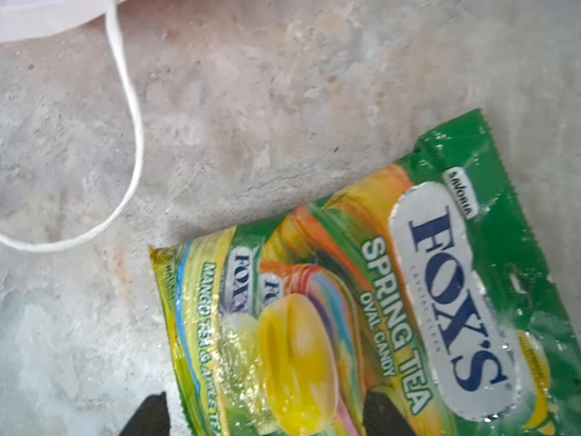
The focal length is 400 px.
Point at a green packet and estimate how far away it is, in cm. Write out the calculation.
Location: (381, 318)
Edges: (189, 424), (547, 271)
Apparent size = √((547 - 189)² + (424 - 271)²) = 389 px
Real size ≈ 16.6 cm
Distance from the camera = focal length × real size / apparent size = 400 × 16.6 / 389 = 17.1 cm
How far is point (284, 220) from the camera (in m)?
0.174
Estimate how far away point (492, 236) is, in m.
0.174
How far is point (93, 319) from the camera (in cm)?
21.6
